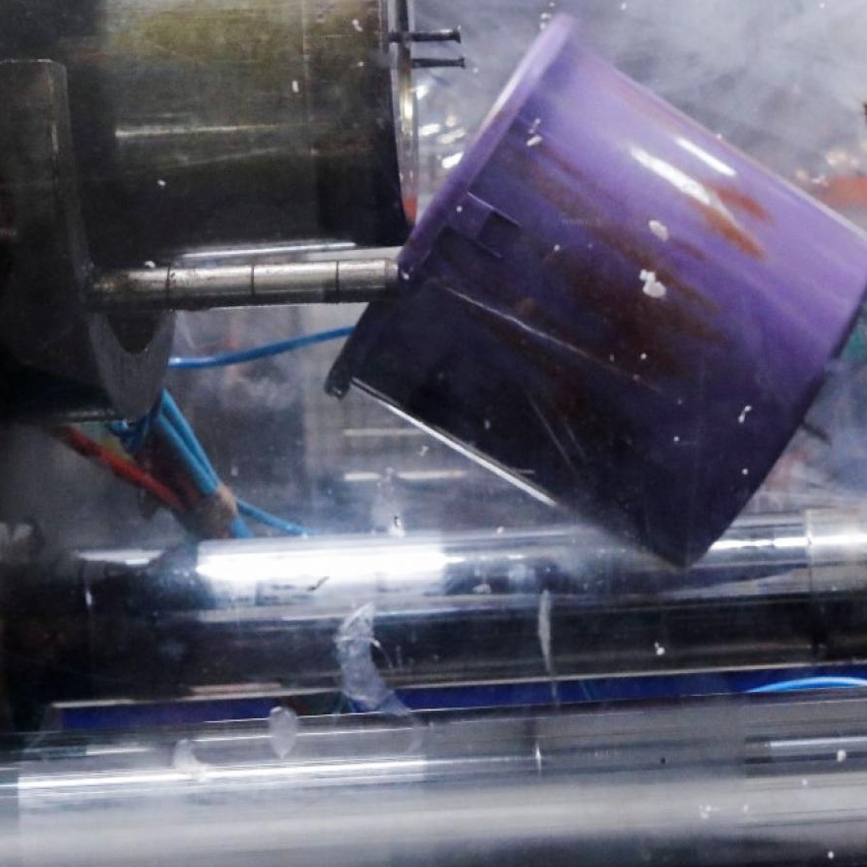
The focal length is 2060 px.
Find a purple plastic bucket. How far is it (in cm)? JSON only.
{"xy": [612, 304], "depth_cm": 102.1}
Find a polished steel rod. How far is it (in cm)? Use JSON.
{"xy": [674, 611], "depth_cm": 124.1}
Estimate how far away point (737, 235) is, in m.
1.049
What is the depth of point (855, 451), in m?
1.469
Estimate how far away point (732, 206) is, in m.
1.056
